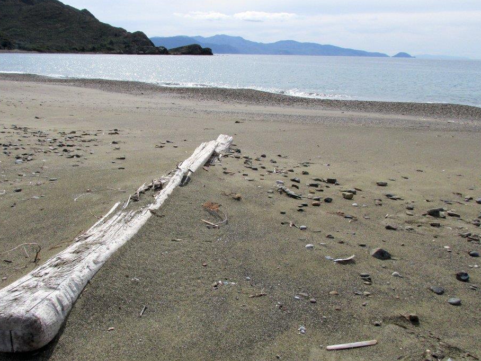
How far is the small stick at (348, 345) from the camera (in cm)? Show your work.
Edges: (326, 348), (377, 342)
Real size ~ 35.3 cm
Size in the image = sqrt((377 - 326)**2 + (348 - 342)**2) = 51 px
Focal length ~ 410 px
Depth = focal length * real size / size in the image = 410 * 35.3 / 51 = 283.8 cm
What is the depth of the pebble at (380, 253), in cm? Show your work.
Edges: (371, 252), (391, 257)
Real size ~ 20.4 cm
Size in the image = sqrt((391 - 371)**2 + (257 - 252)**2) = 21 px
Depth = focal length * real size / size in the image = 410 * 20.4 / 21 = 398.3 cm
